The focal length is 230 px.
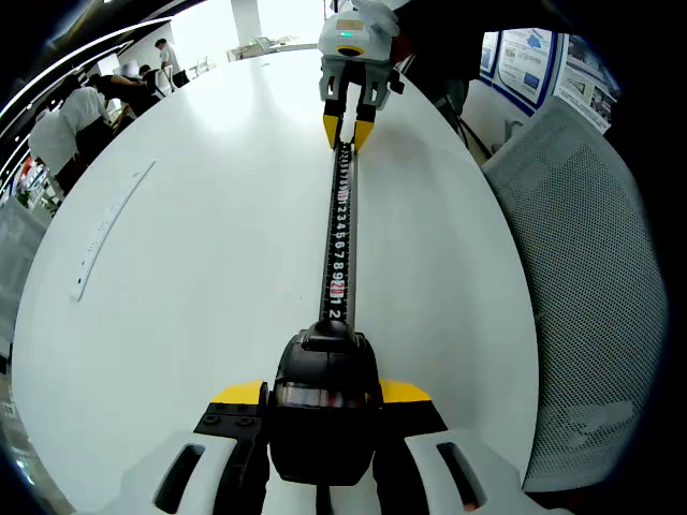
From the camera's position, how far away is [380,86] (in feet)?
0.643

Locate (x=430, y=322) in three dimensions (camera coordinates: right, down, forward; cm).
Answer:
(7.7, 4.0, 16.4)

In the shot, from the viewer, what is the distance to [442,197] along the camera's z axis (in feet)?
0.741

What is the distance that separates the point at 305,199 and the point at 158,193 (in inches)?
10.25

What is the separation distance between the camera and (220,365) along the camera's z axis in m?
0.155

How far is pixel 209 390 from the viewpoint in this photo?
146 mm

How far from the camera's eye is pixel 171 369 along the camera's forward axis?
0.499 feet

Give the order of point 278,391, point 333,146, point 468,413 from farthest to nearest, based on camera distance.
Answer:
point 333,146
point 468,413
point 278,391

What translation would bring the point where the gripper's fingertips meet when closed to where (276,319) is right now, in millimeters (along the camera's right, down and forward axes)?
(-48, -22, 57)

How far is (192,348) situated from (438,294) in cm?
21.4

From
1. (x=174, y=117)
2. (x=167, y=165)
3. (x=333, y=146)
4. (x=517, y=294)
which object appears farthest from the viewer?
(x=174, y=117)

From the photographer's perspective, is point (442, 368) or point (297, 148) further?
point (297, 148)

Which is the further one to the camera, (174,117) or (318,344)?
(174,117)

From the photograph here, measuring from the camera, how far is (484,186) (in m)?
0.237

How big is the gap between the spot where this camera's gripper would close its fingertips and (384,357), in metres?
0.052

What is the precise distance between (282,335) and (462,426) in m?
0.160

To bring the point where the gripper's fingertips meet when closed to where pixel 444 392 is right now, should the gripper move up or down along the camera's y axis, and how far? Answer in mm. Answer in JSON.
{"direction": "down", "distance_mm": 31}

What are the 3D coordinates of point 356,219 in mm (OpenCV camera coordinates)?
(22, -49, 207)

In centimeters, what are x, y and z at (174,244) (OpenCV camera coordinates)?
(-18.4, -3.3, 21.6)

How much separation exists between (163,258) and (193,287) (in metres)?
0.071

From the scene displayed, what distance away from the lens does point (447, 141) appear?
0.289 m

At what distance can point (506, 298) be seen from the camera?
0.548 ft

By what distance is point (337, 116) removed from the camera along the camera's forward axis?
0.769 feet

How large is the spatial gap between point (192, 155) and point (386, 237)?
369 millimetres

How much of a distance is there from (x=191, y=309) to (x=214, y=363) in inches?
2.22

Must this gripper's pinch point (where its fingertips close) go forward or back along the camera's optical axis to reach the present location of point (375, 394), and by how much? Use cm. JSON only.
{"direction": "back", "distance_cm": 3.7}

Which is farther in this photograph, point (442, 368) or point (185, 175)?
point (185, 175)
